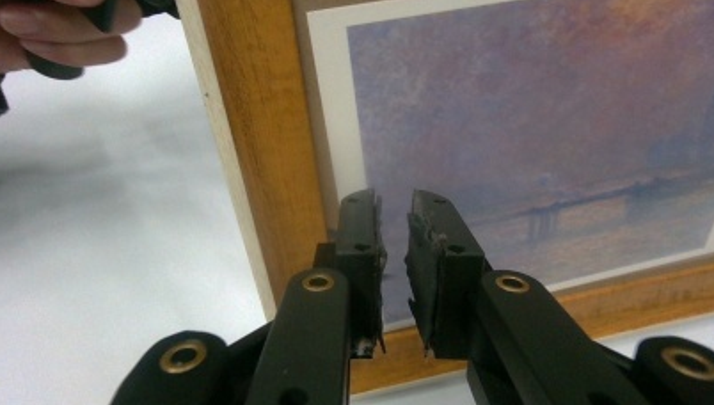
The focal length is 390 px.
Is the spot at (93, 16) less than 10 inches from the camera? (yes/no) -> Yes
Give me the depth of the spot at (77, 128). [inches] -> 12.2
What's the camera depth reading for the spot at (230, 134)? [inches] -> 3.3
the spot at (691, 105) or the spot at (247, 61) nearer to camera -> spot at (247, 61)
Find the distance between the spot at (84, 349) and the camera. [inches] -> 7.7
